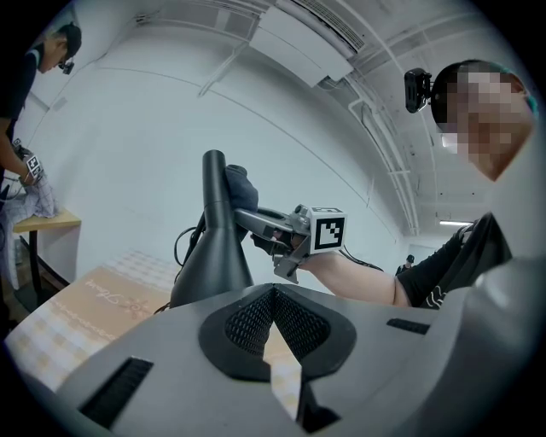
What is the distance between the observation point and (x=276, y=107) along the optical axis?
1.096 metres

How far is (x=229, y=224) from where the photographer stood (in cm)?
18.6

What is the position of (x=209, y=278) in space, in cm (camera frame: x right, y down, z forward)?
(-7.6, 7.2, 14.0)

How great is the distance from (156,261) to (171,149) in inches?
30.98

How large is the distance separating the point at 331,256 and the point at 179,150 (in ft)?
3.681

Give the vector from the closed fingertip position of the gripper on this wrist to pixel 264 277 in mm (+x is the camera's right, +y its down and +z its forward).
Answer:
(-72, 466, 980)

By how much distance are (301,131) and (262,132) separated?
487mm

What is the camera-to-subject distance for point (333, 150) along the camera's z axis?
1472mm

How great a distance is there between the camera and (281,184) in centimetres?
114.4

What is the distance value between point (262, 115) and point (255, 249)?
1238 mm

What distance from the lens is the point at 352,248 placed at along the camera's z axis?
1.723 m

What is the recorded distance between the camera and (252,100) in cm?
97.9

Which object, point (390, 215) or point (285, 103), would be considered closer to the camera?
point (285, 103)

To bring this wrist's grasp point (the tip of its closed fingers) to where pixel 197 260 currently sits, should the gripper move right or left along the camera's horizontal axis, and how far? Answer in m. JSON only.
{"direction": "left", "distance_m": 0.106}

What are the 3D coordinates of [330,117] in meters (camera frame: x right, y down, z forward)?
(0.834, -1.461, 1.468)

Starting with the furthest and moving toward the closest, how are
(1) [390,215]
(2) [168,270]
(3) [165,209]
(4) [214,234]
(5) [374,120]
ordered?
1. (1) [390,215]
2. (5) [374,120]
3. (3) [165,209]
4. (2) [168,270]
5. (4) [214,234]

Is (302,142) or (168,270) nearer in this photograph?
(168,270)

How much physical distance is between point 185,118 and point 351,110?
1.721 metres

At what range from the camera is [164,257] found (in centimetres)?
72.3

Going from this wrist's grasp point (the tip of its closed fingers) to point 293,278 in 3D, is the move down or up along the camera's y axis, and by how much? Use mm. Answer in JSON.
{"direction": "down", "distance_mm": 68}

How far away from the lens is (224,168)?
217 millimetres

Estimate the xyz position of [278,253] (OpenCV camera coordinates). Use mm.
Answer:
(12, 67, 246)

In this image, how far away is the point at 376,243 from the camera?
2.169 metres

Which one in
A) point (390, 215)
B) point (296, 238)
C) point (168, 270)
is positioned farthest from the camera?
point (390, 215)

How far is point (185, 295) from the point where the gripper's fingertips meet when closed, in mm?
124

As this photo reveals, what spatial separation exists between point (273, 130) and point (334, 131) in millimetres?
1034
